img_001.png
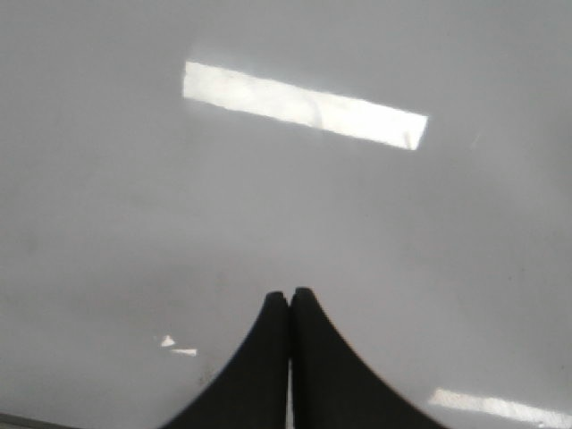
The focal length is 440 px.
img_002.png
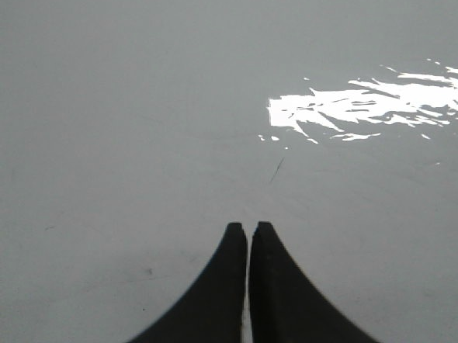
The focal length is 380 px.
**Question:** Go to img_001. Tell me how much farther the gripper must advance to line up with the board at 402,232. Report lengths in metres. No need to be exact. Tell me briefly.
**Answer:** 0.08m along the approach axis.

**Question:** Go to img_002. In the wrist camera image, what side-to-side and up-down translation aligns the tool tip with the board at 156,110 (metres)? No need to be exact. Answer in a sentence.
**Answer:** I'd say 0.05m to the left and 0.01m up.

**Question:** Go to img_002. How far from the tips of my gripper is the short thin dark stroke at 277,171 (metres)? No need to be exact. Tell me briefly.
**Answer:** About 0.10m from the short thin dark stroke at 277,171.

